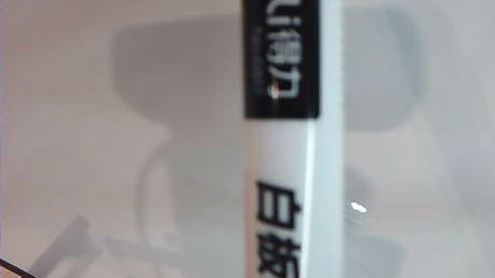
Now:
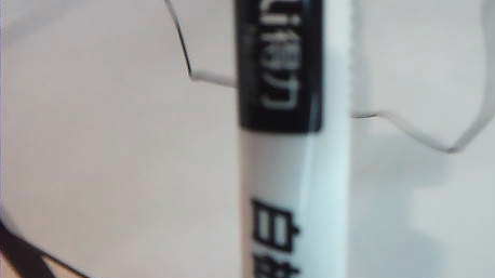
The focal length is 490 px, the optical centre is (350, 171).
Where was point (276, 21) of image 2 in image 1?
moved
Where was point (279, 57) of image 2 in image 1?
moved
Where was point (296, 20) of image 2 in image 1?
moved
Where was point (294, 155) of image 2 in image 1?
moved
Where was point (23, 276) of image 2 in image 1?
out of view
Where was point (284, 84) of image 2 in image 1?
moved
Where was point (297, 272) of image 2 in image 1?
moved
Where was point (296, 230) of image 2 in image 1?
moved
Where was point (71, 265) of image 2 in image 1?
out of view
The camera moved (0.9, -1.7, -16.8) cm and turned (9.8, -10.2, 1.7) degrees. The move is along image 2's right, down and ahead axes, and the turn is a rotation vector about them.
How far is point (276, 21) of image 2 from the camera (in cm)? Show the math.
Same point in image 1: it moved, so can't triangulate
Depth: about 6.4 cm
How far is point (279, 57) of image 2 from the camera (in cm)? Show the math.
Same point in image 1: it moved, so can't triangulate
Depth: about 6.5 cm
